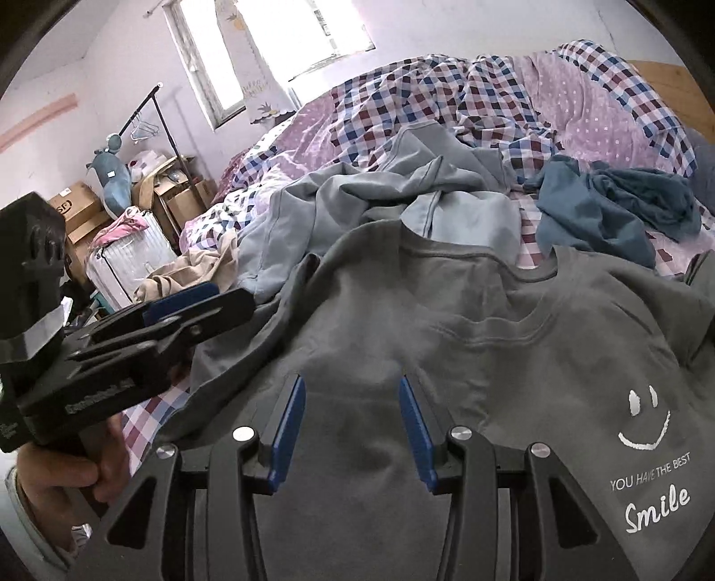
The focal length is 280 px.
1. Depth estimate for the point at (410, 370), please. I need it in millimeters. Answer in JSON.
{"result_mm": 147}
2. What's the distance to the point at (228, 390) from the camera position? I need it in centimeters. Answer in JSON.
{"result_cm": 18.5}
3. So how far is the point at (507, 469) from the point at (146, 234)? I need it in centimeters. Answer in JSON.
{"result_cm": 148.2}
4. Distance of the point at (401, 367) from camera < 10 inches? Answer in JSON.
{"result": true}
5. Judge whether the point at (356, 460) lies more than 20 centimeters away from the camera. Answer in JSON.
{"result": false}
